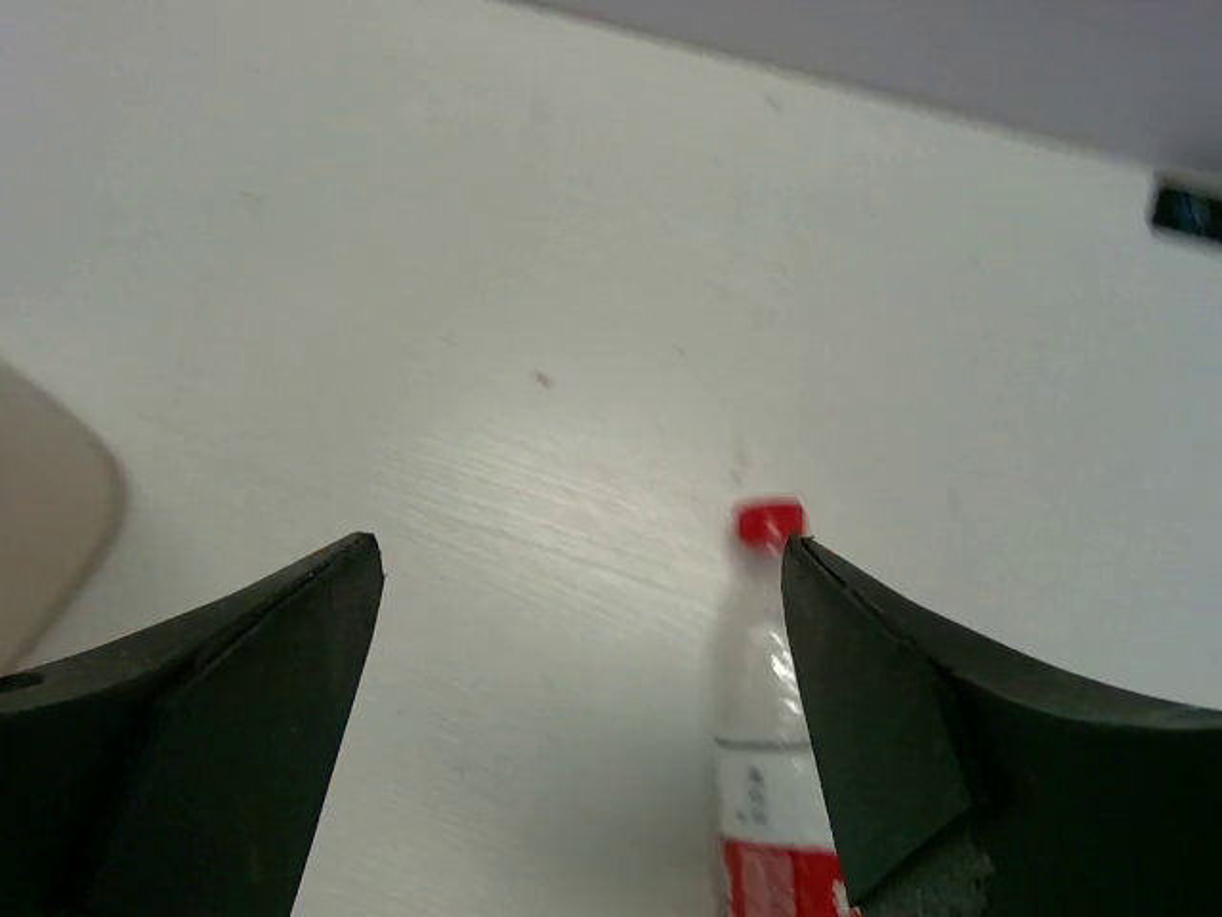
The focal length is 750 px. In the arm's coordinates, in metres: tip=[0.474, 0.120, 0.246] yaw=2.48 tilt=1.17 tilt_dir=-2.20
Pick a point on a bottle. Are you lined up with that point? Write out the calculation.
Bottle: pixel (778, 851)
Where the gripper would land, going straight down: (632, 632)
Offset right in the image ≈ 0.060 m
Offset up in the image ≈ -0.087 m
Image right, in the arm's axes = (cos(yaw), sin(yaw)) = (cos(2.48), sin(2.48)) = (-0.789, 0.614)
Image up, in the arm's axes = (-sin(yaw), cos(yaw)) = (-0.614, -0.789)
Move = offset right * image right + offset up * image up = 0.060 * (-0.789, 0.614) + (-0.087) * (-0.614, -0.789) = (0.006, 0.105) m
Goal = tip + move = (0.474, 0.120) + (0.006, 0.105) = (0.480, 0.225) m
Length of the move = sqrt(0.006^2 + 0.105^2) = 0.105 m
Lined up (within 0.02 m)? 0.105 >= 0.02, so no
